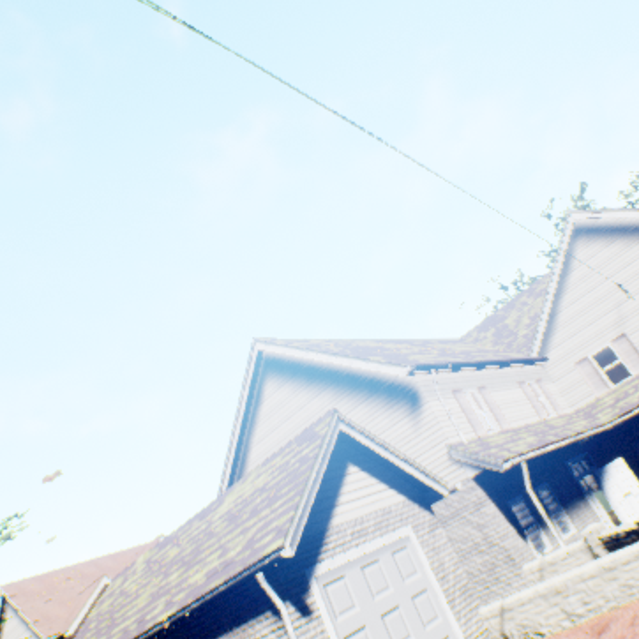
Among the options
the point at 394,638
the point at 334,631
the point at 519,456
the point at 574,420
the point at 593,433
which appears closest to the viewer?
the point at 334,631

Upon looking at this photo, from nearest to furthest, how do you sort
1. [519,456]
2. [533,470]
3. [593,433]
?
1. [519,456]
2. [533,470]
3. [593,433]

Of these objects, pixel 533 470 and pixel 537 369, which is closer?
pixel 533 470

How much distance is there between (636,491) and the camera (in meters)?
20.9

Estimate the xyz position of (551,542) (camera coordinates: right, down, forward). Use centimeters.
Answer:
(672, 640, 1692)

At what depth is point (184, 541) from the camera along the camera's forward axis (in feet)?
50.7

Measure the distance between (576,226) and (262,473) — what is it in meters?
17.5

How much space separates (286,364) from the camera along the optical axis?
69.5 feet

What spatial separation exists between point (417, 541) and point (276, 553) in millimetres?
4625

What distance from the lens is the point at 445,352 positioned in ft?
76.0

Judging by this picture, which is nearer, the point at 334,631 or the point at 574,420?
the point at 334,631

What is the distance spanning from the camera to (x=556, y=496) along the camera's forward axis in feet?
61.5

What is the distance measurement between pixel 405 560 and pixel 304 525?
9.16ft

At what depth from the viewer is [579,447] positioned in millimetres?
22264

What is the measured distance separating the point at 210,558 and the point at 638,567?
27.8 feet

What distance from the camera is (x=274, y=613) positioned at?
10506mm

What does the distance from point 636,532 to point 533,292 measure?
1854 cm

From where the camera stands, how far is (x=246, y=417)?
22395mm

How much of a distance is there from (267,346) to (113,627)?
31.7 ft

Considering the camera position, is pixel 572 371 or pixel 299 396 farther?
pixel 572 371

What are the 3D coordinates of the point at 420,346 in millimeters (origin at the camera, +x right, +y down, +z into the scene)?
(4481, 1159, 24999)

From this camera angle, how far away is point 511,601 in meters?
12.7

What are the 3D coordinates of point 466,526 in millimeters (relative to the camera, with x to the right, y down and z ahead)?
(4097, 5699, 16190)
